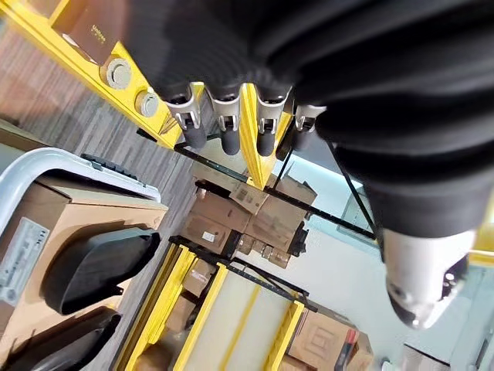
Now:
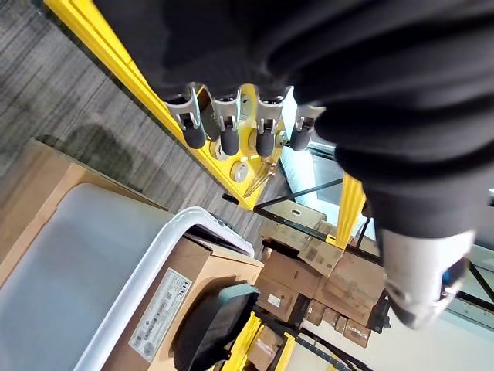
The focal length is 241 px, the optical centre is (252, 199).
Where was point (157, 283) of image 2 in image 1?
[11, 232]
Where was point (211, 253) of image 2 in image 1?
[71, 201]
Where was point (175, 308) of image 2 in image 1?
[34, 256]
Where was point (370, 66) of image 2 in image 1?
on the gripper
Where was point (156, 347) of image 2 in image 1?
[19, 292]
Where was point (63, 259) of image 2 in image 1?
out of view
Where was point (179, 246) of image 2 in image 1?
[32, 193]
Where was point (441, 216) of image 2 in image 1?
on the gripper
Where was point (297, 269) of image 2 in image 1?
[231, 208]
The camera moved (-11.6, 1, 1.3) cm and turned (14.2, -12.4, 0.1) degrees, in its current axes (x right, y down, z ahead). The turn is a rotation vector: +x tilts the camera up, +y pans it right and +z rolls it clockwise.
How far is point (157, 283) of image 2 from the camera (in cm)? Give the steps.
Match in image 1: (11, 232)
Lens distortion: small
Corrected for the turn = (11, 232) rotated by (-14.2, 12.4, -0.1) degrees = (88, 286)
Disparity in x = 88 - 157 = -69 px
Pixels from centre = 88 - 252 = -164 px
Depth = (focal length × move right - pixels from centre × move ahead) / disparity = (241 × (-11.6) - (-164) × 1.3) / (-69) = (-2795.6 - (-213.2)) / (-69) = -2582.4 / (-69) = 37.4 cm
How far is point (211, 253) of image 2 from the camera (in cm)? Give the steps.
Match in image 1: (71, 201)
Lens distortion: small
Corrected for the turn = (71, 201) rotated by (-14.2, 12.4, -0.1) degrees = (138, 258)
Disparity in x = 138 - 211 = -73 px
Pixels from centre = 138 - 252 = -114 px
Depth = (focal length × move right - pixels from centre × move ahead) / disparity = (241 × (-11.6) - (-114) × 1.3) / (-73) = (-2795.6 - (-148.2)) / (-73) = -2647.4 / (-73) = 36.3 cm
